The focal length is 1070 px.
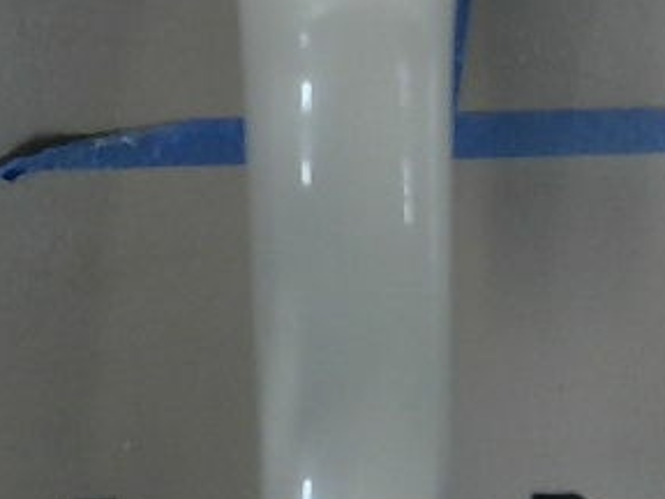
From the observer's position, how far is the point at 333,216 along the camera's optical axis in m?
0.121

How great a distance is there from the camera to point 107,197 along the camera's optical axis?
0.190m

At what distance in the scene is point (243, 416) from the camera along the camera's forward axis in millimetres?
230

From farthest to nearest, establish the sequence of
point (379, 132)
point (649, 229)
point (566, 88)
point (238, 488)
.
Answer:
point (238, 488) → point (649, 229) → point (566, 88) → point (379, 132)

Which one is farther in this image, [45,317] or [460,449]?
[460,449]

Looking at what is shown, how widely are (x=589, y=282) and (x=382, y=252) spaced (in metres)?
0.106

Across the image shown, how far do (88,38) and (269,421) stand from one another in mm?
75

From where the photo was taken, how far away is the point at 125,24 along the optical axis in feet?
0.556

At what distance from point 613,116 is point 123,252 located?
3.62 inches

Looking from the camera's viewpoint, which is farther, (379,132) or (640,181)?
(640,181)

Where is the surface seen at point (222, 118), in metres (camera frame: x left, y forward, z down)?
(0.019, 0.183, -0.023)

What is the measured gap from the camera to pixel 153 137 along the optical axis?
184 mm

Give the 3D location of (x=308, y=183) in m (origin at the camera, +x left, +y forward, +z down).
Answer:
(0.003, 0.120, -0.007)

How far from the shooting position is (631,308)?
0.224 meters

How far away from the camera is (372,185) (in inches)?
4.75

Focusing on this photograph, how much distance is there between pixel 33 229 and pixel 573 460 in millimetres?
134

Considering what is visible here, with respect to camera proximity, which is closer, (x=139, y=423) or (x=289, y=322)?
(x=289, y=322)

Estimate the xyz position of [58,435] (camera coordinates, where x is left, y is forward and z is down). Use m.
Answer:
(0.058, 0.226, 0.039)

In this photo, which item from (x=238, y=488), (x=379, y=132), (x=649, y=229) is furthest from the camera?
(x=238, y=488)

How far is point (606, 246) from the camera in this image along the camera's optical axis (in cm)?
21.3

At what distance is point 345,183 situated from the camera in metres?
0.120

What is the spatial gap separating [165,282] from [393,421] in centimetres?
8.7
